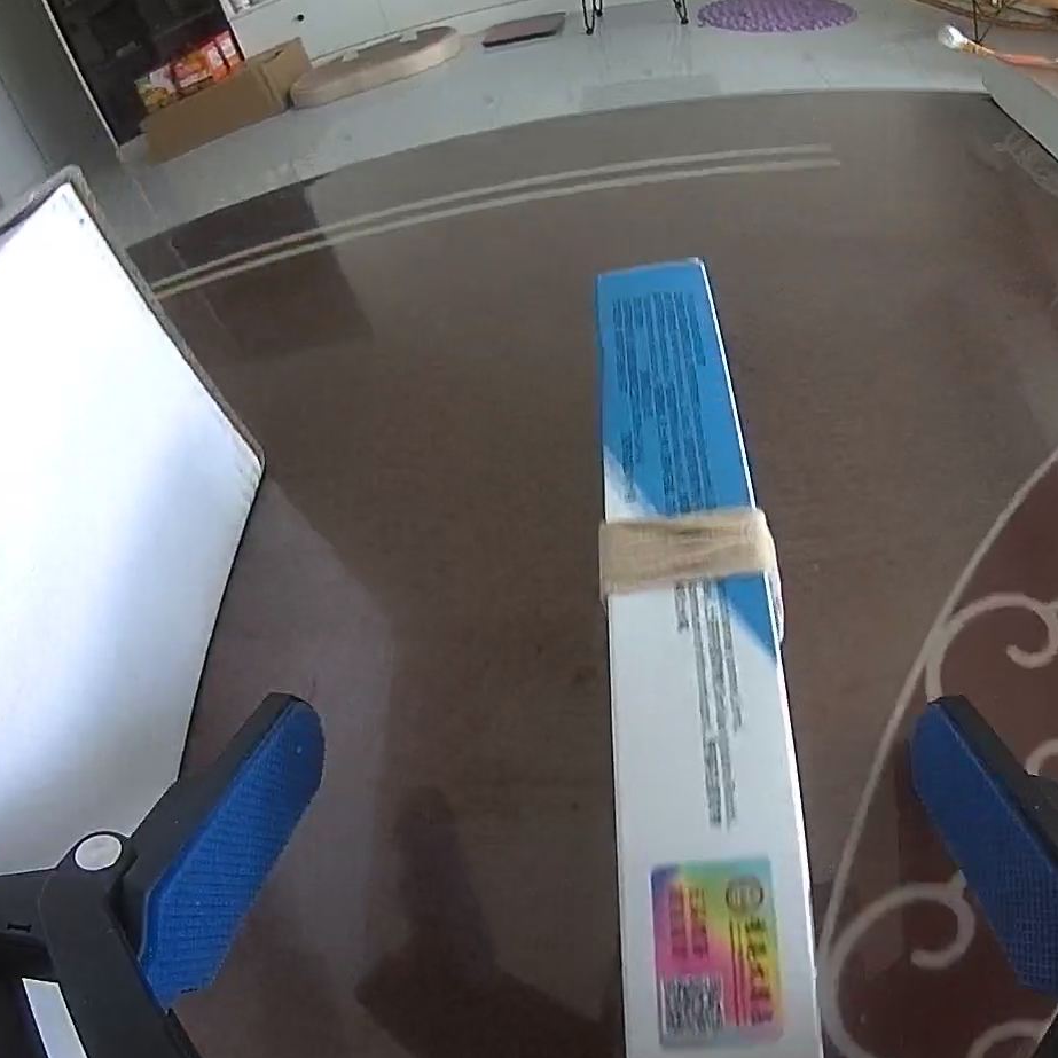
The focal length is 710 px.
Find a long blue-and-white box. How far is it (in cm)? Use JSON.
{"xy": [702, 738], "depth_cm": 8.3}
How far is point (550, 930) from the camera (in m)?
0.11
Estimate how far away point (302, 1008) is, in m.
0.10
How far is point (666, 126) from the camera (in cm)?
27.2
